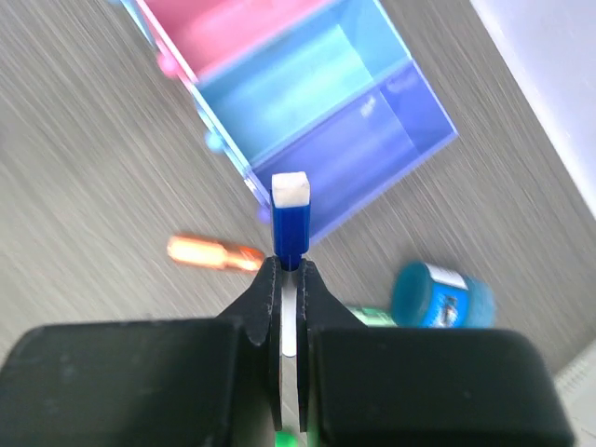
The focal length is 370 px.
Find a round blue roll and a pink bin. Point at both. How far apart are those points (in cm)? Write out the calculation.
Round blue roll: at (433, 297), depth ~ 31.3 cm
Pink bin: at (201, 34), depth ~ 33.7 cm
Offset across the image ~ 31.6 cm
Depth offset = 33.7 - 31.3 = 2.4 cm
Straight-line distance = sqrt(offset across the image**2 + depth offset**2) = sqrt(31.6**2 + 2.4**2) = 31.7 cm
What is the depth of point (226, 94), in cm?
33.5
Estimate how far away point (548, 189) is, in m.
0.405
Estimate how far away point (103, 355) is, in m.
0.032
